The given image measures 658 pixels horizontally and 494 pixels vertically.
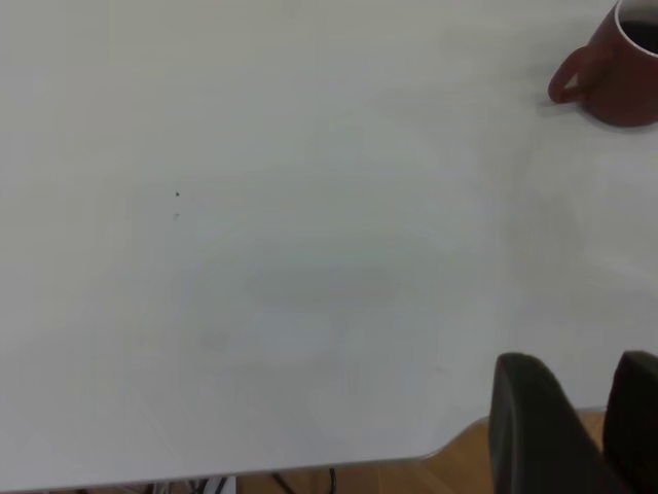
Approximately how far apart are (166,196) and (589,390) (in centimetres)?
37.0

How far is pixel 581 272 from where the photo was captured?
0.506m

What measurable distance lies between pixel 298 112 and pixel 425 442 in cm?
30.9

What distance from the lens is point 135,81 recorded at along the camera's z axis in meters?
0.594

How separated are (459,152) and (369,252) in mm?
127

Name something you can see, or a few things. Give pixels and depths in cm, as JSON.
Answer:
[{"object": "cup", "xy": [617, 77], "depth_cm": 52.1}]

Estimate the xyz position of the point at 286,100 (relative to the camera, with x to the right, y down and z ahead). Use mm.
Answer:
(-46, -143, 583)

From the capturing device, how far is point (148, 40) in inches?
24.30

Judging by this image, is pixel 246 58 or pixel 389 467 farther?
pixel 246 58

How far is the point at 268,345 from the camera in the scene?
0.481 metres

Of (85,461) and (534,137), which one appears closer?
(85,461)

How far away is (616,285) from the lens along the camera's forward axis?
1.643 feet

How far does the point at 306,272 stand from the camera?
50.7 centimetres

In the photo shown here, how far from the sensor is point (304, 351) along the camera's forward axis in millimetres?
479

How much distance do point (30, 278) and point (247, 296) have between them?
17.4 centimetres

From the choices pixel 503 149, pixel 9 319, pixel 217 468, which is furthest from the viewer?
pixel 503 149

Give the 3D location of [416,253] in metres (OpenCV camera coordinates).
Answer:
(0.066, -0.001, 0.514)

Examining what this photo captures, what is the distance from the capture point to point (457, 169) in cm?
54.9
